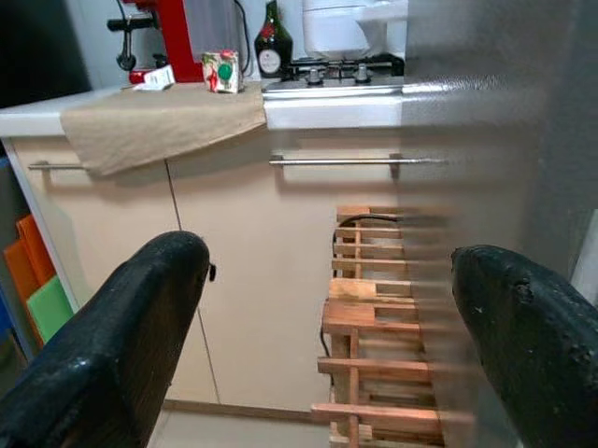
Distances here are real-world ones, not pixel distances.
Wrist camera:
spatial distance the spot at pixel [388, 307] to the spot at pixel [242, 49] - 920 mm
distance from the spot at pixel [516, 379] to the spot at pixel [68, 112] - 721 mm
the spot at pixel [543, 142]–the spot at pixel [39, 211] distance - 828 mm
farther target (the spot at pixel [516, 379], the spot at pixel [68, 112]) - the spot at pixel [68, 112]
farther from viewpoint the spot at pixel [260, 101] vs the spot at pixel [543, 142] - the spot at pixel [260, 101]
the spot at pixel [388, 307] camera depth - 408 mm
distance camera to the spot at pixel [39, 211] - 726 mm
